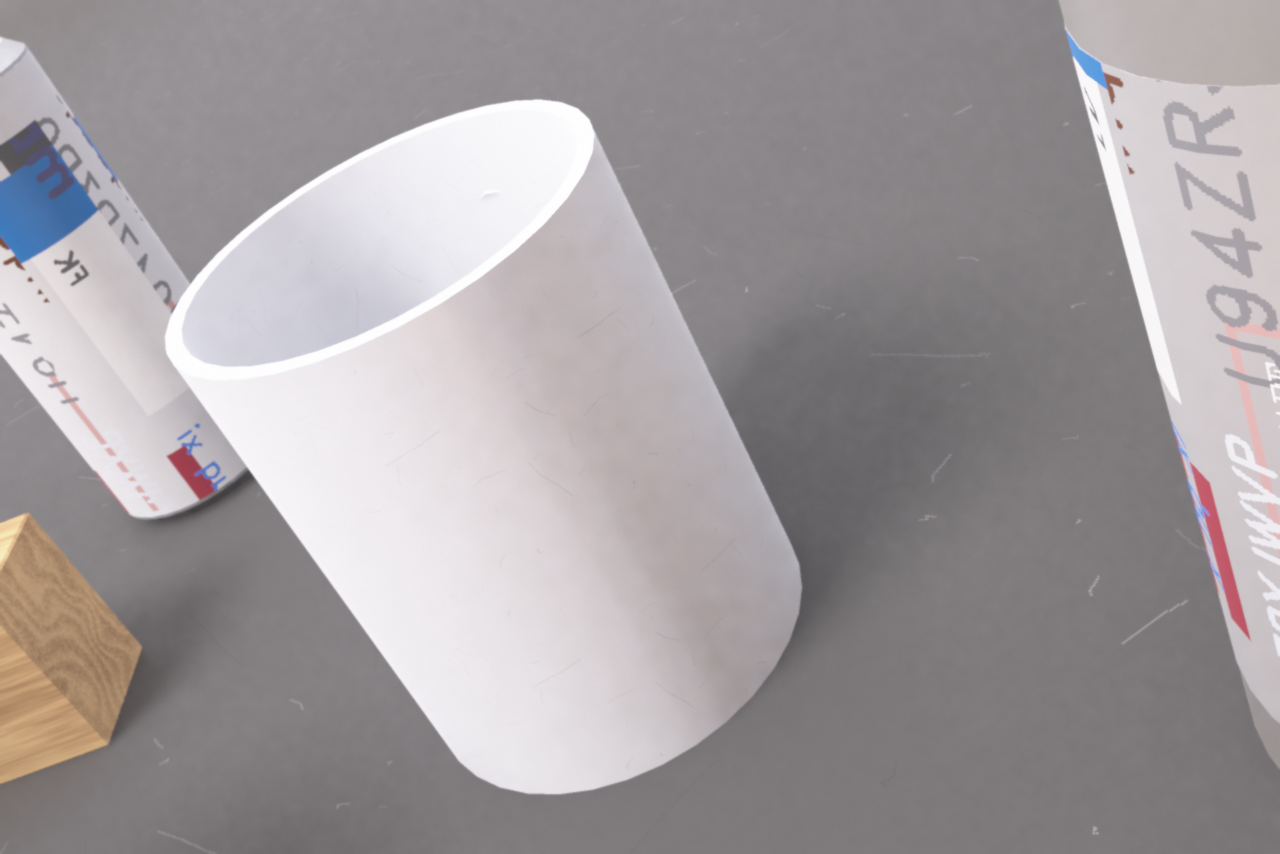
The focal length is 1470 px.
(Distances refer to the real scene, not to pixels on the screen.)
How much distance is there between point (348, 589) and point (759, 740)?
7.9cm

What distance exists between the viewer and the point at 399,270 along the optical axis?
0.301 metres

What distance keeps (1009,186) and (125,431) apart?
249 mm

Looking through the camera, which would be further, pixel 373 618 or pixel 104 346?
pixel 104 346

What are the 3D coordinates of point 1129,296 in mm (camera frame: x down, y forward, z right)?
(-29, 328, 109)

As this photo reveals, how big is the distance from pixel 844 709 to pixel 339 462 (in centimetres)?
10.1

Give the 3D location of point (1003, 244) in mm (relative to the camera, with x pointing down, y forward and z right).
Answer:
(-45, 366, 90)

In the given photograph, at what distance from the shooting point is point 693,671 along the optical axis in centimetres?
26.9

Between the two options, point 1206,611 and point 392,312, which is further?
point 392,312

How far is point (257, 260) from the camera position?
0.927 feet

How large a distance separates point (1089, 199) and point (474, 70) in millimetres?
354

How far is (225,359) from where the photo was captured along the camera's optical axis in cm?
27.0

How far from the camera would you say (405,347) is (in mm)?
223

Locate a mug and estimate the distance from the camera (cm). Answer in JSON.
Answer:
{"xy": [501, 446], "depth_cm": 23.5}

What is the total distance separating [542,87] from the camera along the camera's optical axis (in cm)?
59.7

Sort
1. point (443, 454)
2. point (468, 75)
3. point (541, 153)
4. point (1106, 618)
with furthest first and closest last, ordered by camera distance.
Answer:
1. point (468, 75)
2. point (541, 153)
3. point (1106, 618)
4. point (443, 454)

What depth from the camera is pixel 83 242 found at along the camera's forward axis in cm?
38.6

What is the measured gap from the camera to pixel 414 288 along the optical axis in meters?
0.303
